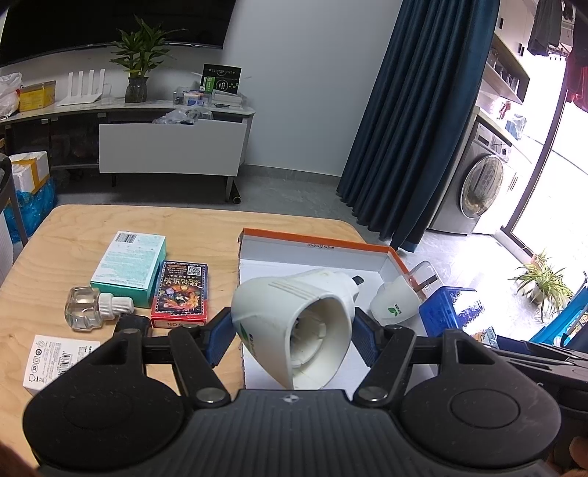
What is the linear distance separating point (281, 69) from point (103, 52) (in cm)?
98.2

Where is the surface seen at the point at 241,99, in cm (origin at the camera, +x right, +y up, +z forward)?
(-25.2, 74.1, 118.1)

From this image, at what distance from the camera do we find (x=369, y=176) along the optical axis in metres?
1.409

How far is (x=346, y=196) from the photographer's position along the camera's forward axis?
1660 mm

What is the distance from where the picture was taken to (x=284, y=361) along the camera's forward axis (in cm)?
10.6

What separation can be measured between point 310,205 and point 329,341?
4.677ft

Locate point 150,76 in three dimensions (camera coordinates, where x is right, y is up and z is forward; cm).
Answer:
(-74.2, 90.8, 107.0)

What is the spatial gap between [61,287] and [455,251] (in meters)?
1.915

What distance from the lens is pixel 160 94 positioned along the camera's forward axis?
1.159 m

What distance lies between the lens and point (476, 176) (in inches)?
57.20

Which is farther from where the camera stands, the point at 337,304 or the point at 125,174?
the point at 125,174

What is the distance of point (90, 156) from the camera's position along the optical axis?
3.140ft

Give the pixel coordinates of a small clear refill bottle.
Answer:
(86, 308)

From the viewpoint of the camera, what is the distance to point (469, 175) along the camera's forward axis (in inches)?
56.76

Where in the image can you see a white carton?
(59,360)

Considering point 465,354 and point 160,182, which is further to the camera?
point 160,182

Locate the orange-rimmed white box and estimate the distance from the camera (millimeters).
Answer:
[315,240], 378 millimeters

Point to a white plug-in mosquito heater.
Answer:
(294,326)

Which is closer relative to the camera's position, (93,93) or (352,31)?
(93,93)

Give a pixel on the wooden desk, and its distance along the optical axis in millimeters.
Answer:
(74, 235), 316 millimeters

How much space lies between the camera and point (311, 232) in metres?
0.488

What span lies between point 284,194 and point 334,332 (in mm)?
1462

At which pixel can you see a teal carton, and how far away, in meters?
(132,267), 0.266 meters
